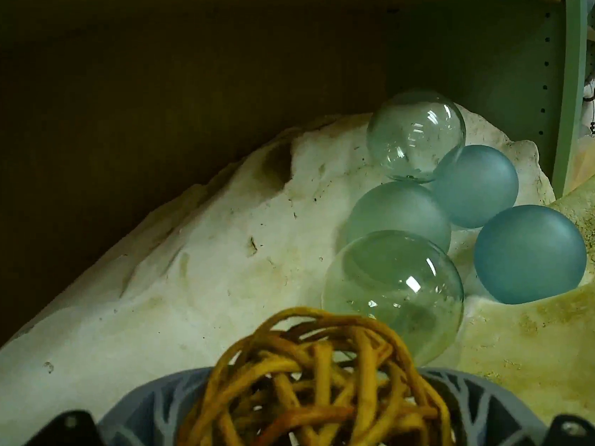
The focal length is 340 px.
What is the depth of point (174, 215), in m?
0.277
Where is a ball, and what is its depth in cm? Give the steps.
Pixel: (529, 249)
Endpoints: (474, 265), (582, 238)
Size in pixels = √((582 − 474)² + (265 − 238)²) = 111 px
Real size ≈ 8.5 cm
Depth = focal length × real size ÷ size in pixels = 340 × 8.5 ÷ 111 = 26.0 cm
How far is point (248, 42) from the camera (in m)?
0.340
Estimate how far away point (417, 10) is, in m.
0.458
